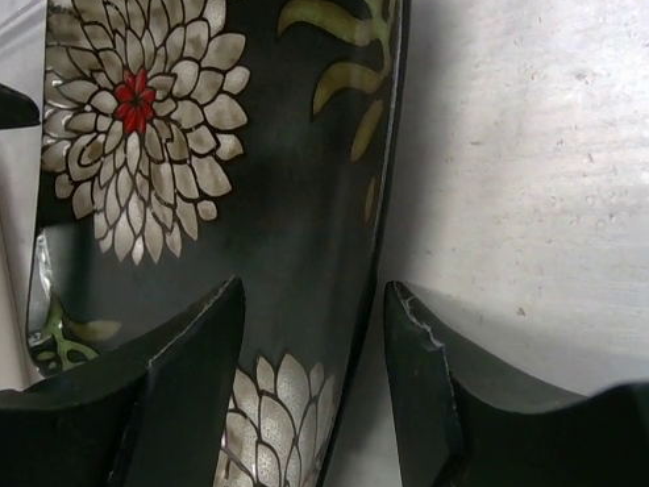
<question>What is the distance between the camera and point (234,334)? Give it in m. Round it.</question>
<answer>0.14 meters.</answer>
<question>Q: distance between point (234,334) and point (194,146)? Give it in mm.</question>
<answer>89 millimeters.</answer>
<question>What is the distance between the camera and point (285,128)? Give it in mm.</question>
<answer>164 millimeters.</answer>
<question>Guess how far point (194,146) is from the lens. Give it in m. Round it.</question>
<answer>0.20 meters.</answer>
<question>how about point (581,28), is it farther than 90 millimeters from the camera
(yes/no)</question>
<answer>Yes.</answer>
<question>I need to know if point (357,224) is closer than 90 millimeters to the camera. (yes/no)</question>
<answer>No.</answer>
